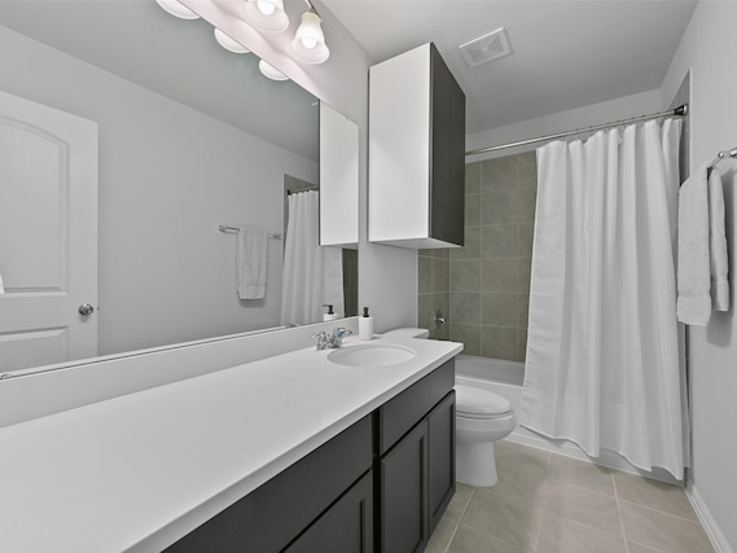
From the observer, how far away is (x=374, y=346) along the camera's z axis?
5.03 ft

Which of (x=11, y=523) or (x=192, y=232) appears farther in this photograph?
(x=192, y=232)

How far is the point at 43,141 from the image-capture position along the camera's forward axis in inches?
27.5

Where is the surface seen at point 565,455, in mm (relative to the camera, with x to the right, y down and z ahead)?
(1206, 1104, 2130)

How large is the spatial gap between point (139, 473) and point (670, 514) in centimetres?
222

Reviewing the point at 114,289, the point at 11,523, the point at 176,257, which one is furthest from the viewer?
the point at 176,257

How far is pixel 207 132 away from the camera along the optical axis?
3.52ft

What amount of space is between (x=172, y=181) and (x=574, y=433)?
2.44m

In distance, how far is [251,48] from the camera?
4.08 feet

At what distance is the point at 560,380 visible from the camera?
2.12 meters

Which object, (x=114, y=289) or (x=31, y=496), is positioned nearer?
(x=31, y=496)

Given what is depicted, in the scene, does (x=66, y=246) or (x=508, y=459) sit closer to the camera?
(x=66, y=246)

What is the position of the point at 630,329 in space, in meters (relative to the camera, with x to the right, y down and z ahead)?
(1.47, 0.30, 1.97)

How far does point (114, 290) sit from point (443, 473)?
1.38 metres

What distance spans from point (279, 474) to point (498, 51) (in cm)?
235

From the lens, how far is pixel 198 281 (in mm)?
1047

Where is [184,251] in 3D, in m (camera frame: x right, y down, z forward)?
(-0.57, -0.08, 1.00)

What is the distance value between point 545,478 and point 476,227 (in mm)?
1995

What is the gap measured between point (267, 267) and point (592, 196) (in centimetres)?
197

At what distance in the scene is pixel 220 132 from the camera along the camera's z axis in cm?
112

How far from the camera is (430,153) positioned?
5.77 feet

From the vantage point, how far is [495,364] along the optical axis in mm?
2985

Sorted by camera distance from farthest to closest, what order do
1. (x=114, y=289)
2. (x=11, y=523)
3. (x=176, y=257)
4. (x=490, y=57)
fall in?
(x=490, y=57), (x=176, y=257), (x=114, y=289), (x=11, y=523)
